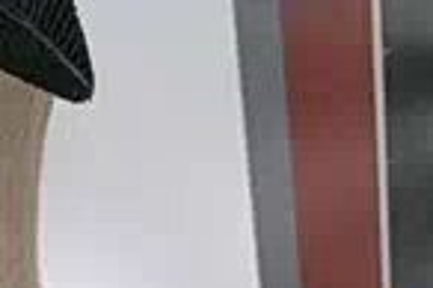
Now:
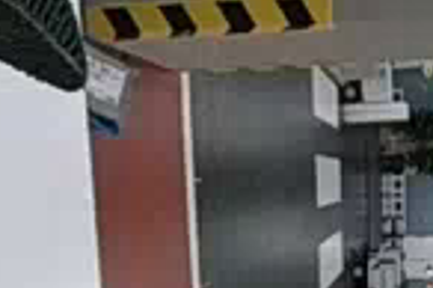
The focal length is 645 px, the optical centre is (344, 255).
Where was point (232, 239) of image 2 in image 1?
[419, 125]
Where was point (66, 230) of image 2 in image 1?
out of view
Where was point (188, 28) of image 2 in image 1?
out of view
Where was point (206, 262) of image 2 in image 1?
[392, 142]
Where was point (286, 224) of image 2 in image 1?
out of view
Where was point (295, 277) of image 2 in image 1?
out of view
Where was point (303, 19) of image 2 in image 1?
out of view
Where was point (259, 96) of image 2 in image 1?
out of view
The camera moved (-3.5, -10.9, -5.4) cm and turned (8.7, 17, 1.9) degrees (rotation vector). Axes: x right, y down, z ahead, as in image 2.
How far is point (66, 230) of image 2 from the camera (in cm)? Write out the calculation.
Same point in image 1: out of view, so can't triangulate
Depth ≈ 45.6 cm
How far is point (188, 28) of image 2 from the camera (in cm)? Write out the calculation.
Same point in image 1: out of view, so can't triangulate
Depth ≈ 204.8 cm
